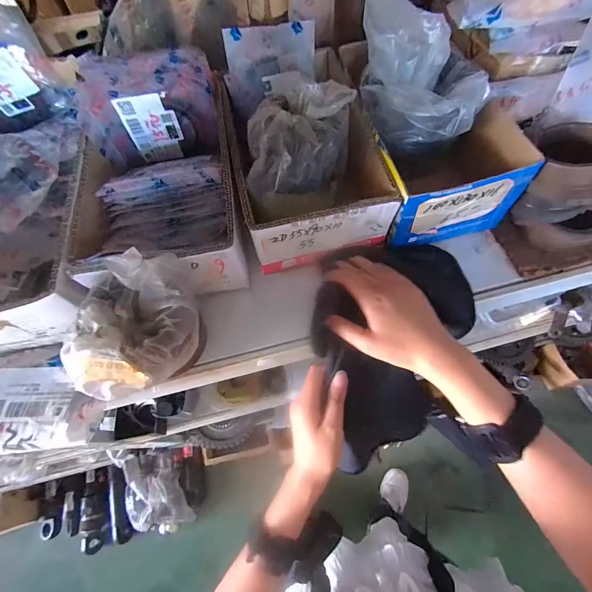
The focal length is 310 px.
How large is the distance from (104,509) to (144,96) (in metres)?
1.40

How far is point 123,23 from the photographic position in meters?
0.43

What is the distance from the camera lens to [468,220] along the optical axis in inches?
13.78

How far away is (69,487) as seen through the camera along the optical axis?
114.6 cm

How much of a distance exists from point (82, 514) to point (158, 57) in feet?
4.79

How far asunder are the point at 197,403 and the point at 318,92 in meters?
0.61

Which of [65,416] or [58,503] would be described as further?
[58,503]

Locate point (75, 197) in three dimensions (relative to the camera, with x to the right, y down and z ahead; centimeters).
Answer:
(-22.0, -9.9, 31.3)

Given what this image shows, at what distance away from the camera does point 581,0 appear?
0.31m

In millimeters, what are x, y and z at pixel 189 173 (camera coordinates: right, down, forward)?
(-111, -128, 326)

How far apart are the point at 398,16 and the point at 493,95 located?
13.2 cm

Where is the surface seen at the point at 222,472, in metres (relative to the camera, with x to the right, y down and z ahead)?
(-0.292, 0.696, 1.234)

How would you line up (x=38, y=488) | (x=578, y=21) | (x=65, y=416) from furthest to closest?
(x=38, y=488) > (x=578, y=21) > (x=65, y=416)

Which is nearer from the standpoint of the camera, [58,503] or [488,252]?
[488,252]

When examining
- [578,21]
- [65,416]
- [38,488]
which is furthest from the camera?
[38,488]

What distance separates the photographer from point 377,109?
34.4 centimetres

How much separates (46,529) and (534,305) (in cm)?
165.1

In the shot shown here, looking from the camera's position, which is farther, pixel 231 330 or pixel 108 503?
pixel 108 503

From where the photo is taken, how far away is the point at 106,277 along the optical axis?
271 millimetres

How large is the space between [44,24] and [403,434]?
101.0 centimetres

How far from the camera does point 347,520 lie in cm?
111.8

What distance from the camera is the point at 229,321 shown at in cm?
35.9

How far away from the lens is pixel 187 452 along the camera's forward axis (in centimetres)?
121.8
